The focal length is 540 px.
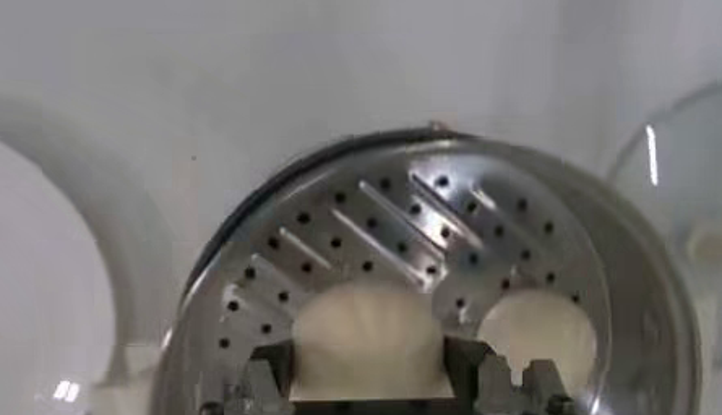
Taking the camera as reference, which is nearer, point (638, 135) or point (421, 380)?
point (421, 380)

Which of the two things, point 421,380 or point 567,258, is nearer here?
point 421,380

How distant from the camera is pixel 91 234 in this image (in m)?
0.438

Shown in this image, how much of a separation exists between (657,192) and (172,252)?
0.451 metres

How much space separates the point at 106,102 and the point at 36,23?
7.3 centimetres

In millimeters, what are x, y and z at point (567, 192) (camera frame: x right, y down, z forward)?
(121, -9, 315)

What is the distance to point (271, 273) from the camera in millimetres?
319

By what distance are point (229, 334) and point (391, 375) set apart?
0.136m

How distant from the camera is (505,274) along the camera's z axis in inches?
13.56

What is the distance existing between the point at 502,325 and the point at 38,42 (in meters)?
0.398

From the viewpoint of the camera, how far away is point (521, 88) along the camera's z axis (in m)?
0.472

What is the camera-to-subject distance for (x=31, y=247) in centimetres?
42.8

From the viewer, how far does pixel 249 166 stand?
0.451 metres

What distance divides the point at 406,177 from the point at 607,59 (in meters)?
0.271

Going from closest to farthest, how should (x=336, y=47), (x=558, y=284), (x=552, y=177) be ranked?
1. (x=552, y=177)
2. (x=558, y=284)
3. (x=336, y=47)

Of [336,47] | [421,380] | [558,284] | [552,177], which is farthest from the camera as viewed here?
[336,47]

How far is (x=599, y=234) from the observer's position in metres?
0.327

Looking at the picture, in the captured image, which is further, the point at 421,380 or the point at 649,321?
the point at 649,321

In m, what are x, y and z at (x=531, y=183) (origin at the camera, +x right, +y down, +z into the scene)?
(0.104, -0.014, 0.329)

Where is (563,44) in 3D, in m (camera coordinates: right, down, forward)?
(0.175, -0.140, 0.469)

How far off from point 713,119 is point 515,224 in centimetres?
30.2

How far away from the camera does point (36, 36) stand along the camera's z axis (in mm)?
409

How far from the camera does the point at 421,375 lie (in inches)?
8.80
